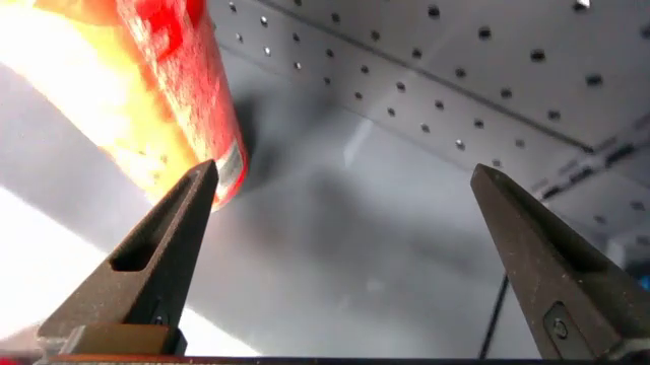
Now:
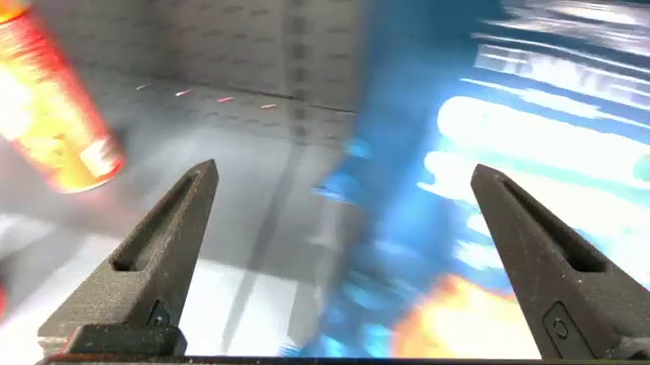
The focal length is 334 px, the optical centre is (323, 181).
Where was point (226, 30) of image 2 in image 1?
out of view
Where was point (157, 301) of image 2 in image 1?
on the gripper
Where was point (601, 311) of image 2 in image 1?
on the gripper
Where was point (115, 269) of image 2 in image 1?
on the gripper
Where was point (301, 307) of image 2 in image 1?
hidden
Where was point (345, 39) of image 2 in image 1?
out of view
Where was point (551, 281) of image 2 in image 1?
on the gripper
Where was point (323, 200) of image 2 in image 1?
hidden
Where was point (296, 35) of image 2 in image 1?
out of view
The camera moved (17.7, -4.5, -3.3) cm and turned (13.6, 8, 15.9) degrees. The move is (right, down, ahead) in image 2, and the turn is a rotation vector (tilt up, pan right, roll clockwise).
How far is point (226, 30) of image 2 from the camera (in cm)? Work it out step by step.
Match in image 1: out of view, so can't triangulate
Depth by eye ≈ 37.4 cm
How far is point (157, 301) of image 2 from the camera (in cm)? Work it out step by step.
Match in image 1: it moves with the camera, so can't triangulate
Depth by eye ≈ 7.7 cm
